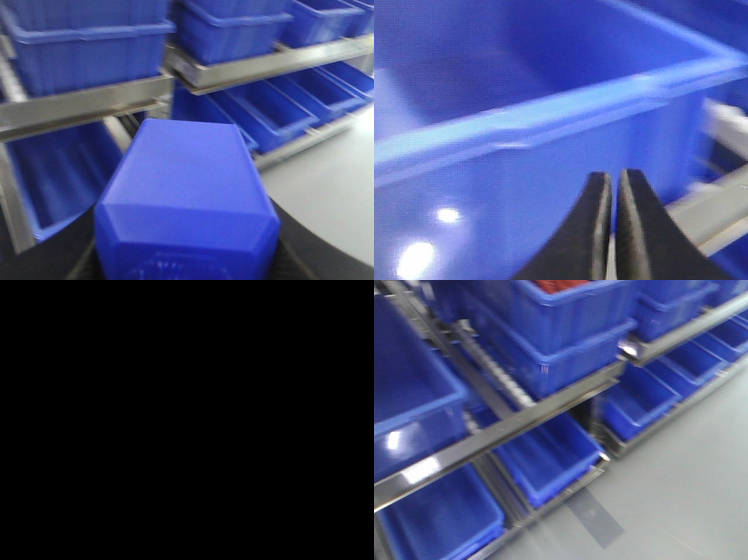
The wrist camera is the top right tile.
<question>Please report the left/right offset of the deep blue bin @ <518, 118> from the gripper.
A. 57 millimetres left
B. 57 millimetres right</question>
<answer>A</answer>
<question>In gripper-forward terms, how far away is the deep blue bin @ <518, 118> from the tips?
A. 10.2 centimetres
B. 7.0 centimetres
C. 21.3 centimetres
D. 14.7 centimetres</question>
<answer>D</answer>
